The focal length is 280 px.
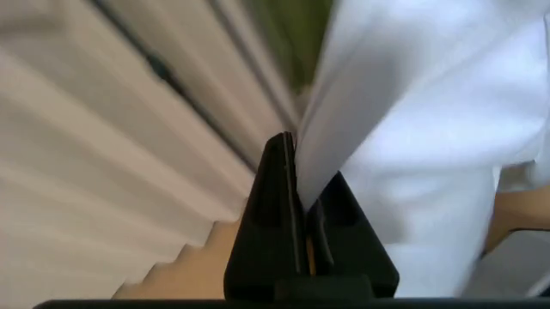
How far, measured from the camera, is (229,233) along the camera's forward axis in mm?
1280

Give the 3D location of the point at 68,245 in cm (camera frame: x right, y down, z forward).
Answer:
(-70.9, 31.9, 97.4)

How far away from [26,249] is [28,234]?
0.076m

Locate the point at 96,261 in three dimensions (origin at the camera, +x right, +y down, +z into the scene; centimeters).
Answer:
(-68.8, 42.4, 109.8)

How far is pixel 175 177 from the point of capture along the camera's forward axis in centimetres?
94.8

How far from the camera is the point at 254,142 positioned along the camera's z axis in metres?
1.077

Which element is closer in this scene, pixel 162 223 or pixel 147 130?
pixel 147 130

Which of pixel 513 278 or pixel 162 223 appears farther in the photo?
pixel 162 223

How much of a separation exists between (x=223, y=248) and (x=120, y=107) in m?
0.776

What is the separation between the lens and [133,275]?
1.266m

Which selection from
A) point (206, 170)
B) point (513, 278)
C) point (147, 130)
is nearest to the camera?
point (513, 278)

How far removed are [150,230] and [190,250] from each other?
28.4 cm

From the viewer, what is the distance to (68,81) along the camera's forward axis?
24.71 inches

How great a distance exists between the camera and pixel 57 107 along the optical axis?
677mm

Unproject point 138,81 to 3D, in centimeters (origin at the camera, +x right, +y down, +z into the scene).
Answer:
(-35.5, -19.5, 75.2)

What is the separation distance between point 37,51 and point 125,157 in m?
0.370

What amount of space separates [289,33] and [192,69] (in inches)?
11.13

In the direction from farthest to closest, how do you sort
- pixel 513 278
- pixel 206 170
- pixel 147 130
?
1. pixel 206 170
2. pixel 147 130
3. pixel 513 278

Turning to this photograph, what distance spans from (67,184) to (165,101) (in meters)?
0.359

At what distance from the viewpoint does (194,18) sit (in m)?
0.664

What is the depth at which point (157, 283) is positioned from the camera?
1.307 metres

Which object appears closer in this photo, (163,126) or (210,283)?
(163,126)

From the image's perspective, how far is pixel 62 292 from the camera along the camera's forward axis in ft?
3.808
